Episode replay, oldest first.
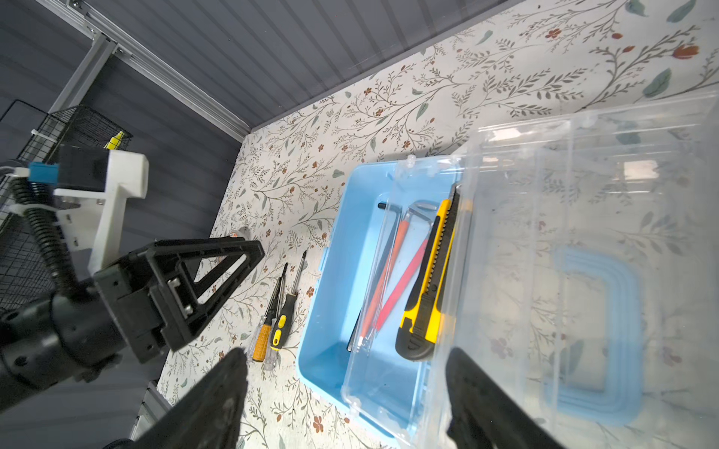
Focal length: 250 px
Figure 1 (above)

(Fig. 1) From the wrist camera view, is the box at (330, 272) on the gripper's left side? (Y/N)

Y

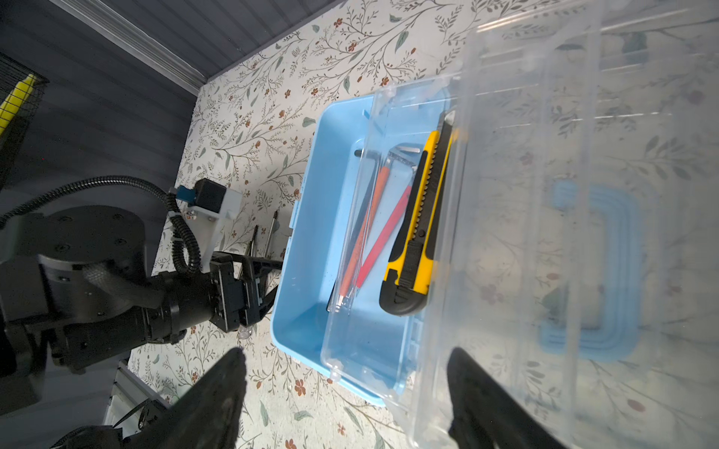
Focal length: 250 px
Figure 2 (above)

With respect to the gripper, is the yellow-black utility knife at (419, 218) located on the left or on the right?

right

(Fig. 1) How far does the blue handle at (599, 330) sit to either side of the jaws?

217 mm right

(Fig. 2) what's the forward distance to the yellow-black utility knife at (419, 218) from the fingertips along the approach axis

113 mm

